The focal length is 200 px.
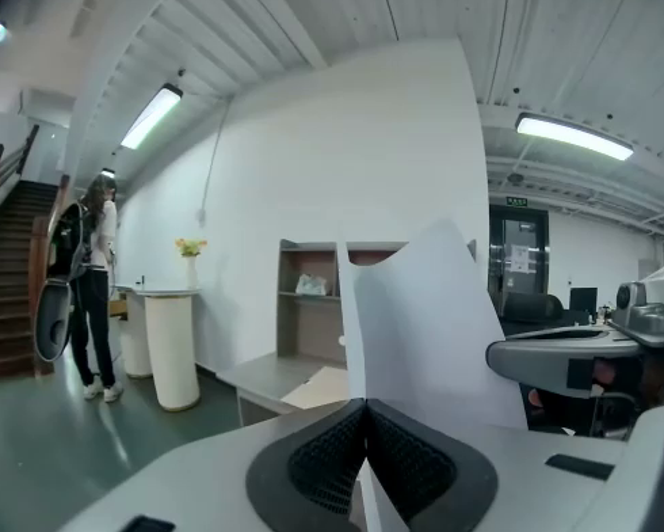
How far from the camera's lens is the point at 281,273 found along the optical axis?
3.397 feet

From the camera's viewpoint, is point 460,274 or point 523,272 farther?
point 523,272

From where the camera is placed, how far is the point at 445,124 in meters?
0.88

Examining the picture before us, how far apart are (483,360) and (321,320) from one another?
0.96m

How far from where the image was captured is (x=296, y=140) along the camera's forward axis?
1.27 meters

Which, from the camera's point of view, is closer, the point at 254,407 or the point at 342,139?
the point at 254,407

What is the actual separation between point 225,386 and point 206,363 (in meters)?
0.28

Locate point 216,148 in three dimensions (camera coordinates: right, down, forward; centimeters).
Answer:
(-107.3, -108.7, 170.4)

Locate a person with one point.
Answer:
(96, 287)

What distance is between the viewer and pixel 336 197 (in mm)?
1090

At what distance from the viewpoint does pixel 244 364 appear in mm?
869

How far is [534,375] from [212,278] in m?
1.77

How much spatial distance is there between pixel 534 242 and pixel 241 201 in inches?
159.70

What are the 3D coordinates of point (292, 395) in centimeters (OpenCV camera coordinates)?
(-15.0, 44.0, 62.1)

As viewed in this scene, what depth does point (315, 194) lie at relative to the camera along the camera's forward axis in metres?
1.15

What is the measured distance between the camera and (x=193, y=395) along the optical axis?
1.07 meters

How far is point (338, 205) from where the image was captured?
1.08 meters

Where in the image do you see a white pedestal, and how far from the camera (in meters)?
(175,342), 1.037 meters

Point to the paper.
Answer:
(427, 322)

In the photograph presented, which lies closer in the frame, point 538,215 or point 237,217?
point 237,217
